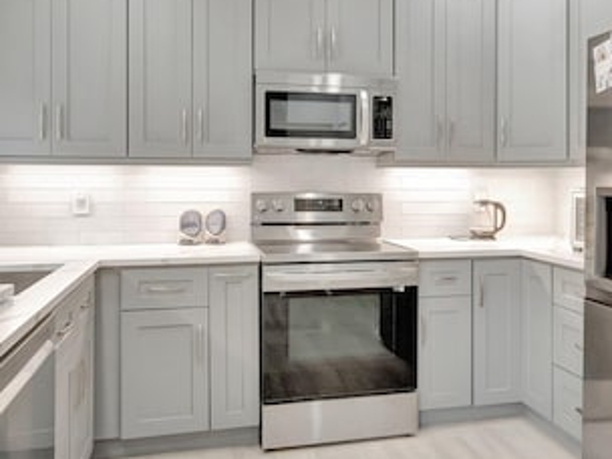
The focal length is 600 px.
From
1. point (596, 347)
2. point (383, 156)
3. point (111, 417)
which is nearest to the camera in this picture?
point (596, 347)

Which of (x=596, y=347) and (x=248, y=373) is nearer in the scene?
(x=596, y=347)

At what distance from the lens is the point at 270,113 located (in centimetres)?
315

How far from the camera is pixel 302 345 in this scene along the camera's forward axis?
2.93m

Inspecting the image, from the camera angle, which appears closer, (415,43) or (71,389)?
(71,389)

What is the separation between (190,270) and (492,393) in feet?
5.59

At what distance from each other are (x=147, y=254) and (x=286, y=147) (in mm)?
884

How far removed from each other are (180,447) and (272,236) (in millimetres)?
1163

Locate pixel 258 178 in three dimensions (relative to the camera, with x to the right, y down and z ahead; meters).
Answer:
(-0.26, -0.30, 3.45)

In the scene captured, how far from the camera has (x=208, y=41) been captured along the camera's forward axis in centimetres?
309

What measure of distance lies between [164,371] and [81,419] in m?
0.45

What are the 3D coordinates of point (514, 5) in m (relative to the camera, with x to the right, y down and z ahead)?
(1.20, -1.29, 3.29)

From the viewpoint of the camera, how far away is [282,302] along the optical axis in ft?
9.49

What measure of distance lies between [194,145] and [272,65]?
1.94 feet

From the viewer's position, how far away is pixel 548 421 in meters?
3.04

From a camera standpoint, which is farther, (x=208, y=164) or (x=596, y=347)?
(x=208, y=164)

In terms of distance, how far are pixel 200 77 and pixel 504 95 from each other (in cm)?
171

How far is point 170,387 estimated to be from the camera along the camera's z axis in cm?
288

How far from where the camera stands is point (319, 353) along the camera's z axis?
2950 mm

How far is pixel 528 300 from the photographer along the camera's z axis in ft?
10.3

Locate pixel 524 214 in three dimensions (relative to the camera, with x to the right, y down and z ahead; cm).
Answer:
(141, -10, 376)

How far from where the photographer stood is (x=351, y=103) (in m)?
3.21

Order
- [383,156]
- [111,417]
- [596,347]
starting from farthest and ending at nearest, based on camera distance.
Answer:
1. [383,156]
2. [111,417]
3. [596,347]
